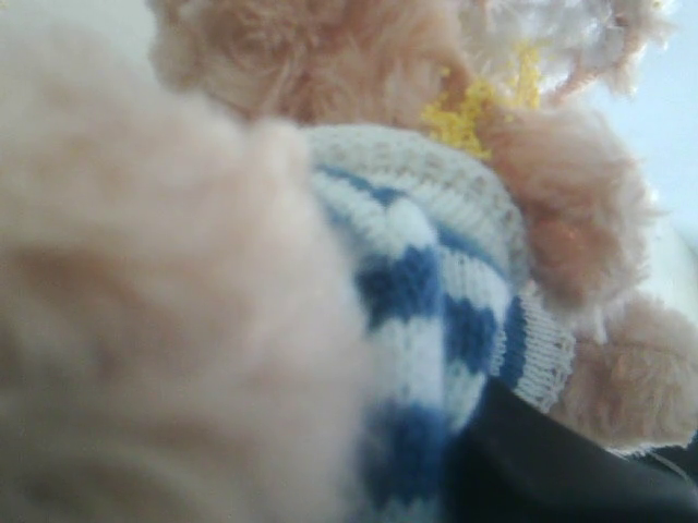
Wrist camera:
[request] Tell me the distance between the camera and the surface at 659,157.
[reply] 93.4 cm
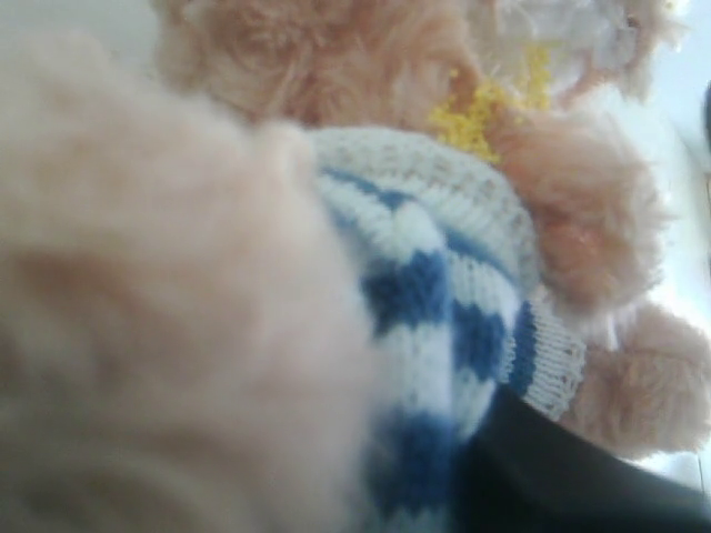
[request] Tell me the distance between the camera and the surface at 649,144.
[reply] 89.1 cm
